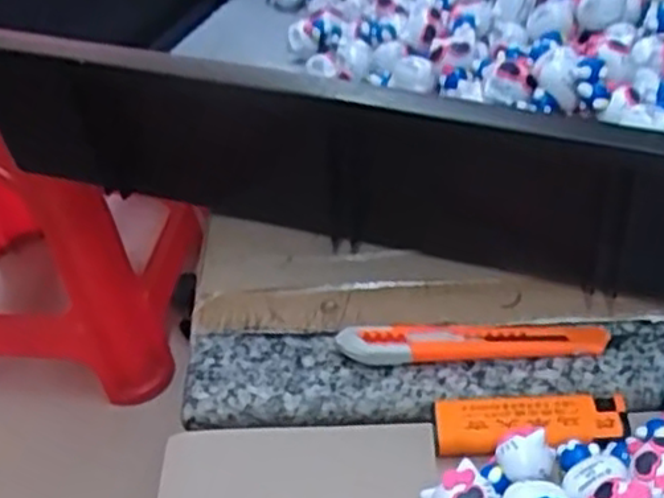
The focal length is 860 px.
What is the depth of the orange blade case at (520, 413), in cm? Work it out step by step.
Endpoints: (433, 429), (626, 419)
True span ≈ 8.0 cm
Span in the image = √((626 - 433)² + (429 - 419)²) = 193 px
Distance from the camera = focal length · true span / span in the image = 860 · 8.0 / 193 = 35.6 cm
